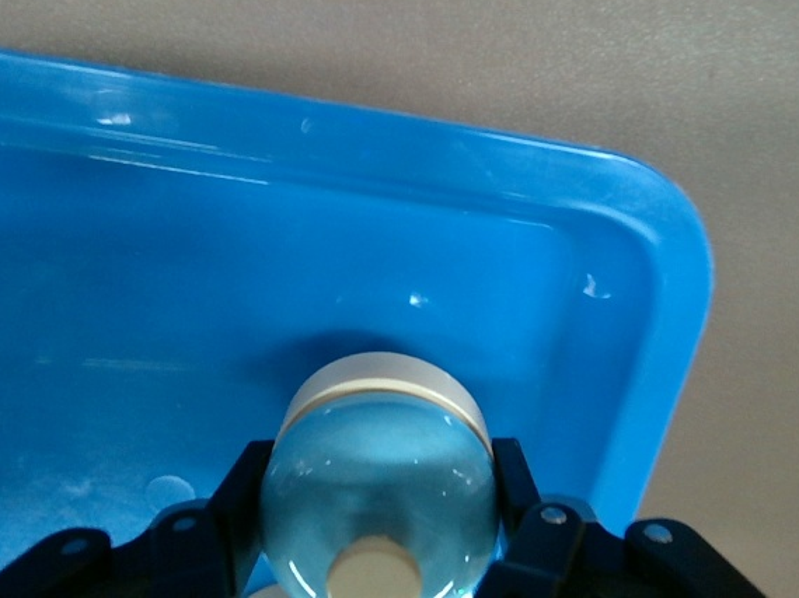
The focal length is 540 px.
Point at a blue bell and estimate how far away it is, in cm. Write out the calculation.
Location: (380, 488)
Opposite edges: (264, 474), (494, 474)
Span in the image = 494 − 264 = 230 px
Real span ≈ 5.6 cm
Depth = focal length × real span / span in the image = 540 × 5.6 / 230 = 13.1 cm
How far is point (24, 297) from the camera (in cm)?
15.3
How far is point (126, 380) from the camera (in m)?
0.163
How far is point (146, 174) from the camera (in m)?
0.144
